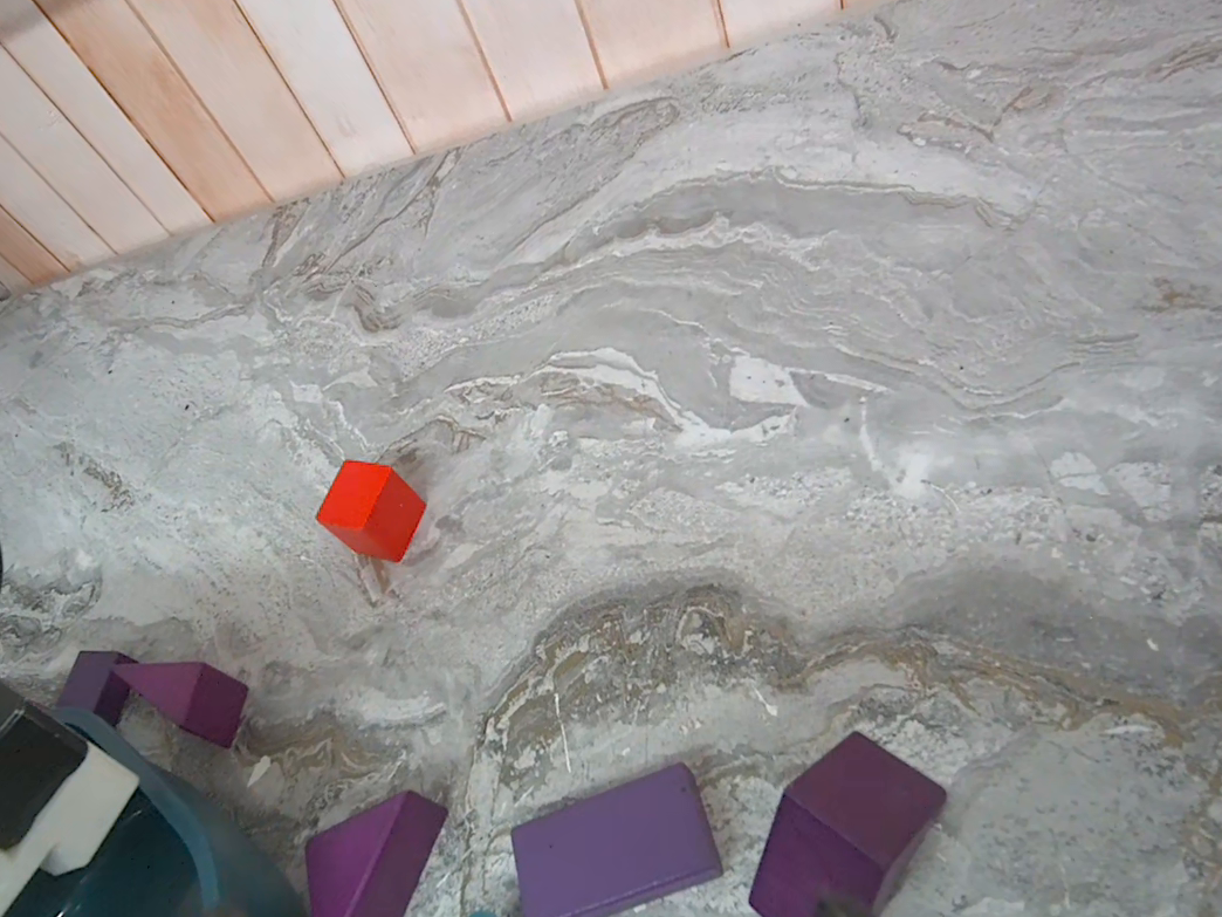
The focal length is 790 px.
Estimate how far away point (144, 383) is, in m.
0.542
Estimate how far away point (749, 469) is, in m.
0.299
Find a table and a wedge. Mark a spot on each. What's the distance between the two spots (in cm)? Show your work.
Table: pixel (1043, 417), depth ~ 25.9 cm
Wedge: pixel (372, 876), depth ~ 25.4 cm
Gap across the image ~ 26.1 cm
Depth gap = 25.9 - 25.4 = 0.5 cm
Total distance = sqrt(gap across the image**2 + depth gap**2) = sqrt(26.1**2 + 0.5**2) = 26.1 cm
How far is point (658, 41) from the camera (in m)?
0.468
